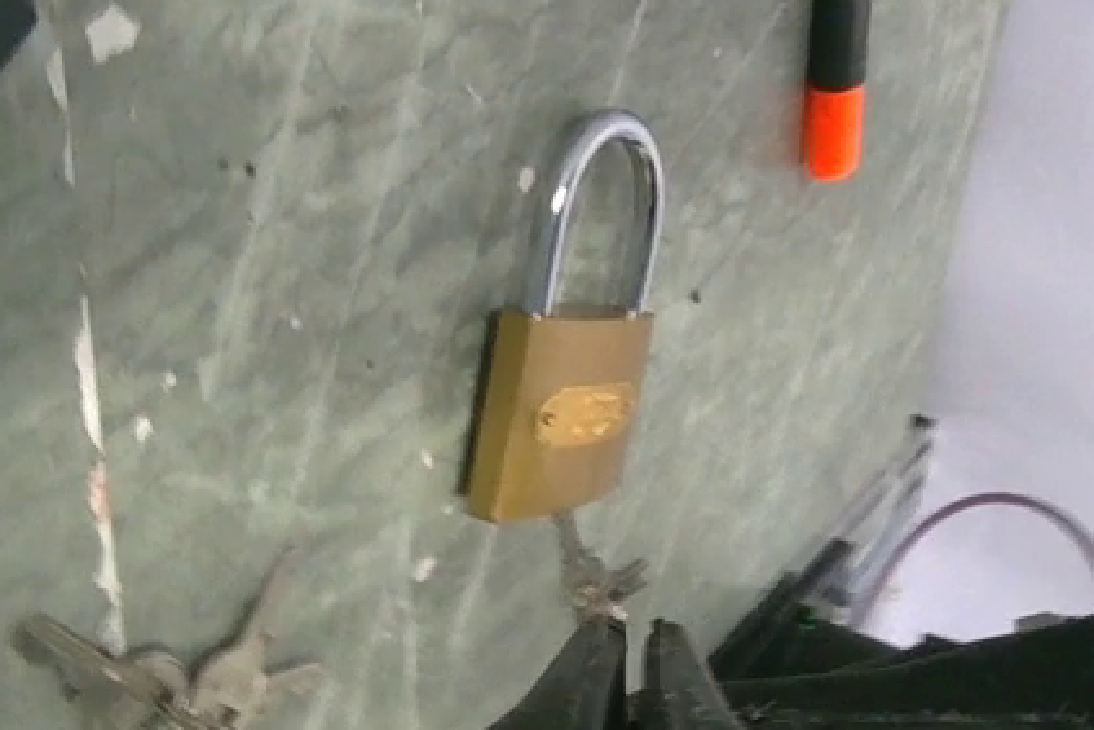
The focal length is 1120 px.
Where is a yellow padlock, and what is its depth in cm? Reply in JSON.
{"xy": [567, 355], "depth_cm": 26.9}
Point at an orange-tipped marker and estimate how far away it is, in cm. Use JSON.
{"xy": [834, 125], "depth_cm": 39.5}
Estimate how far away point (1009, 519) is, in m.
0.806
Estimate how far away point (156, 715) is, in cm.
20.2
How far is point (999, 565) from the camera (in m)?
0.821
